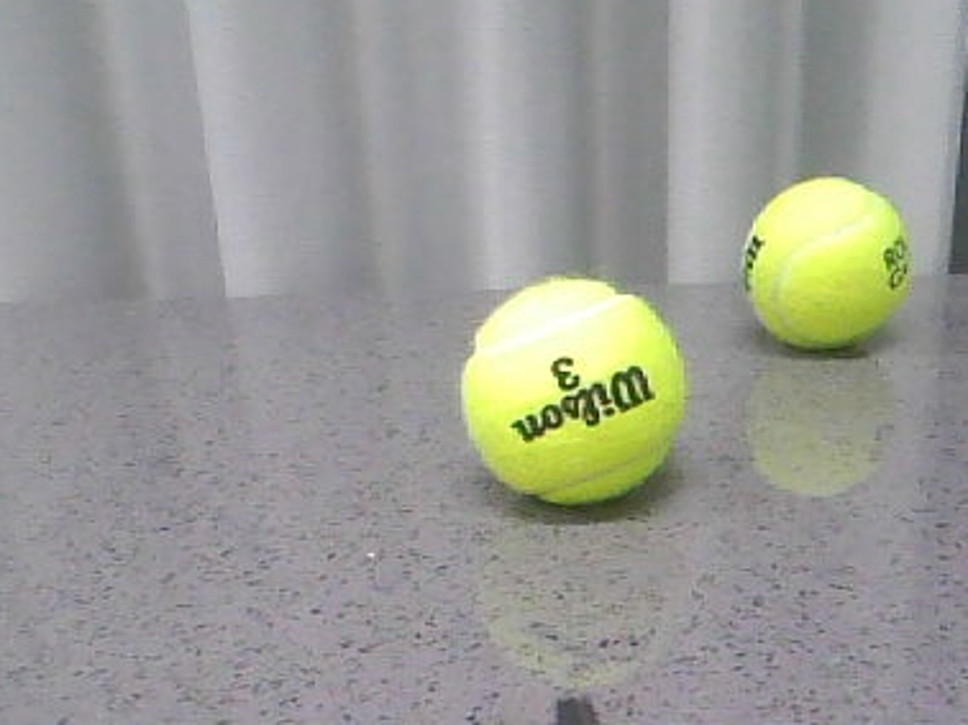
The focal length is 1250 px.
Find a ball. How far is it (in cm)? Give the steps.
Pixel: (577, 377)
Edges: (539, 495), (609, 286)
Size in the image = √((609 − 539)² + (495 − 286)²) = 220 px
True size ≈ 6.5 cm
Depth = focal length × true size ÷ size in the image = 1250 × 6.5 ÷ 220 = 36.9 cm
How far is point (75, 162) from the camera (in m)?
0.653
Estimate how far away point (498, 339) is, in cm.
36.5
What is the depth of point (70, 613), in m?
0.338
